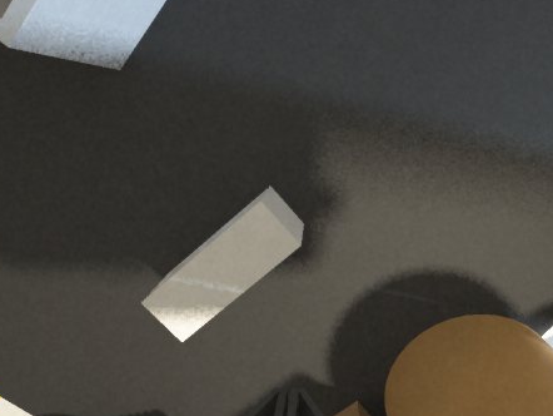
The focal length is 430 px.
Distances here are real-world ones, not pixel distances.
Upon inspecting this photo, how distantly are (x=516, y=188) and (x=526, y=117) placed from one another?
0.030m

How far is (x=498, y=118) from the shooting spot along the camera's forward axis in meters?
0.171

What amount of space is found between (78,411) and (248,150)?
0.157 m

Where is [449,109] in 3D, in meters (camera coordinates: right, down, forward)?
(0.072, -0.040, 0.173)

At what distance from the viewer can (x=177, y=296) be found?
0.167 meters

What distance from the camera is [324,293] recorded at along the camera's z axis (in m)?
0.196

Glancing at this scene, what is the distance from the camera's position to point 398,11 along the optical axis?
16.7 centimetres

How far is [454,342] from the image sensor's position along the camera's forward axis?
0.175 meters

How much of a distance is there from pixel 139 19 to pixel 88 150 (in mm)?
58

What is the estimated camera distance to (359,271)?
0.628 feet

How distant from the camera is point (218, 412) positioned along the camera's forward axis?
0.215 m

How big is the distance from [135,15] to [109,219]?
8.4 centimetres

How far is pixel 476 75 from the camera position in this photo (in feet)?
0.554

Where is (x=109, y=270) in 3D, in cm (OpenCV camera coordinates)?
(-7.5, 2.9, 20.3)
